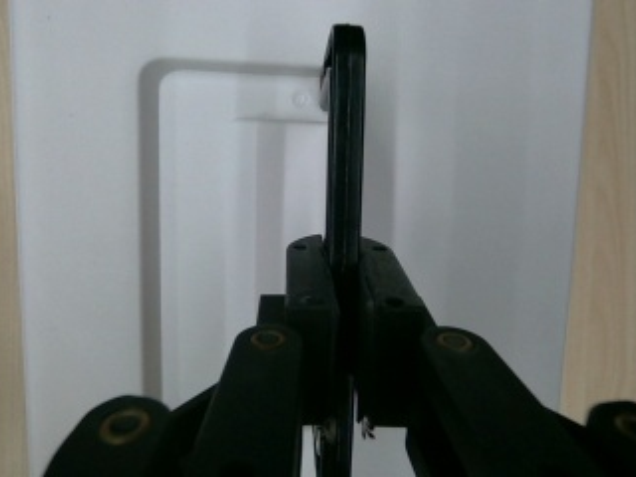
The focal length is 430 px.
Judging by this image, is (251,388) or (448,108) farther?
(448,108)

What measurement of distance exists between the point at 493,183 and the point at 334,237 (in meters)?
0.102

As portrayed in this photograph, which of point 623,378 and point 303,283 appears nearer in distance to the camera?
point 303,283

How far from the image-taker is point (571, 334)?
1.173 feet

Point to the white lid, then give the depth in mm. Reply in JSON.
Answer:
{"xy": [466, 179], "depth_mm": 168}

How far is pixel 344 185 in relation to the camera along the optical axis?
90 millimetres

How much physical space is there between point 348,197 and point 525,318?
0.120 m

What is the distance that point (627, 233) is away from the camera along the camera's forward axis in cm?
35.7

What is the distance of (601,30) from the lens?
338 mm

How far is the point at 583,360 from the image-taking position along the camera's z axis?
0.361 m

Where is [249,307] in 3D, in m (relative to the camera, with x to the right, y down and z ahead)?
(-0.027, 0.026, 0.165)

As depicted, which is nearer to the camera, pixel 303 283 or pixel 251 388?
pixel 251 388

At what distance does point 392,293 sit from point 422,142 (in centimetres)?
9.9

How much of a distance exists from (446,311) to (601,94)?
276 millimetres

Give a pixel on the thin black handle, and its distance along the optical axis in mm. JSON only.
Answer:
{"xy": [346, 150], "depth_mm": 88}

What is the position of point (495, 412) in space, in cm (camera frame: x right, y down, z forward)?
(2.3, 2.3, 5.7)

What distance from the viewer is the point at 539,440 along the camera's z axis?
5.3 centimetres

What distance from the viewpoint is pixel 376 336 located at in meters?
0.076

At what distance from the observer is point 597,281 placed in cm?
35.6
